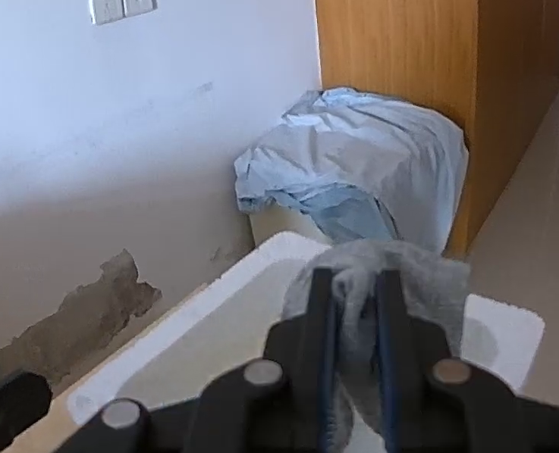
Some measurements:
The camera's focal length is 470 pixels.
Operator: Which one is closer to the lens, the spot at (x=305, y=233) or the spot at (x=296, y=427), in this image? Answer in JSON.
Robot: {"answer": "spot at (x=296, y=427)"}
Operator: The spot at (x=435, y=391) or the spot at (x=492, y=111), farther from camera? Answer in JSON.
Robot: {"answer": "spot at (x=492, y=111)"}
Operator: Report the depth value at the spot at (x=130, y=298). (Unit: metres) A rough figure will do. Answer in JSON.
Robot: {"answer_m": 1.2}
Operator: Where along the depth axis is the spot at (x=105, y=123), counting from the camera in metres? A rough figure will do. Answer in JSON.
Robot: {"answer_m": 1.0}
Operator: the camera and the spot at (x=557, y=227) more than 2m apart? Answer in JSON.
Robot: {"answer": false}
